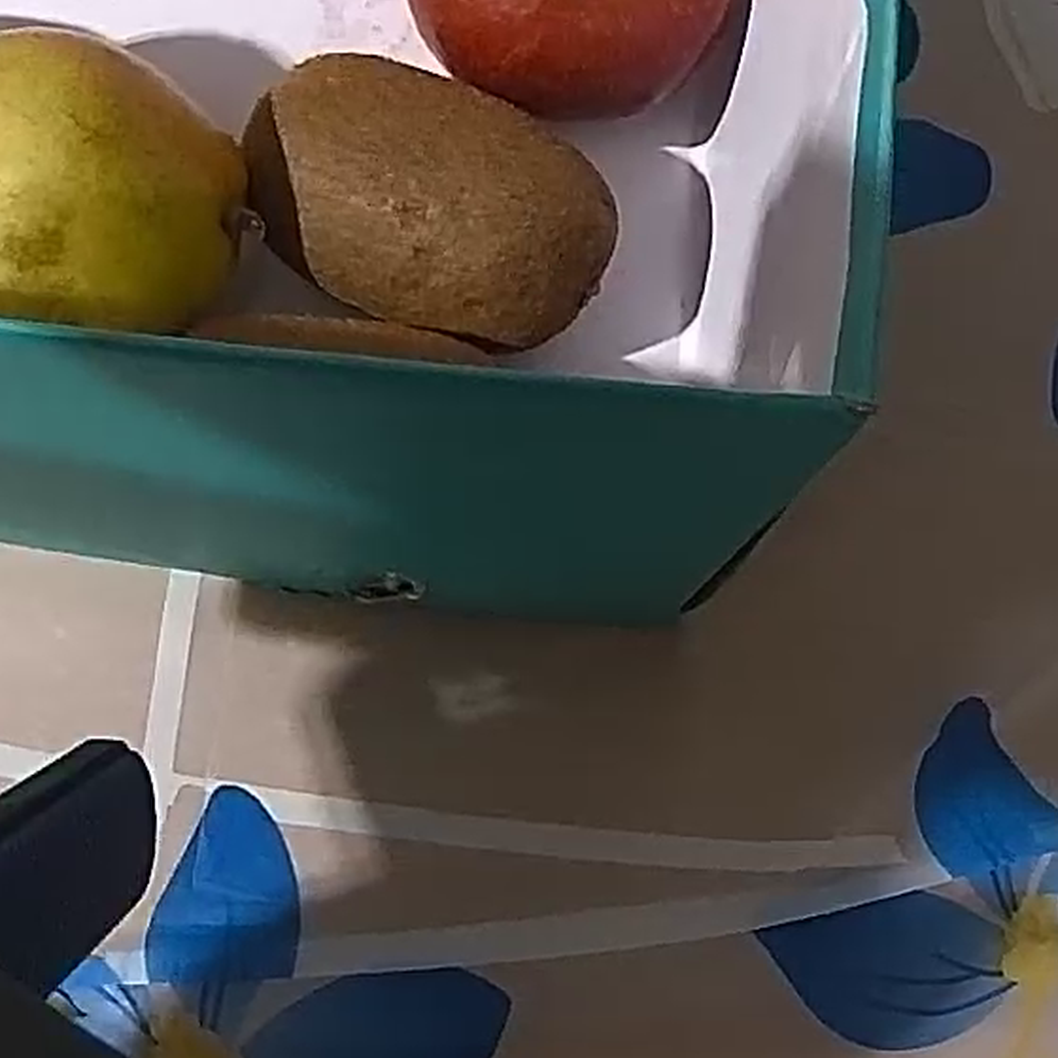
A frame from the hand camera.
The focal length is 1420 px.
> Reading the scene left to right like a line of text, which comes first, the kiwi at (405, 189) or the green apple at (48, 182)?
the green apple
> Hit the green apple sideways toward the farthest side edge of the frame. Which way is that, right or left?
right
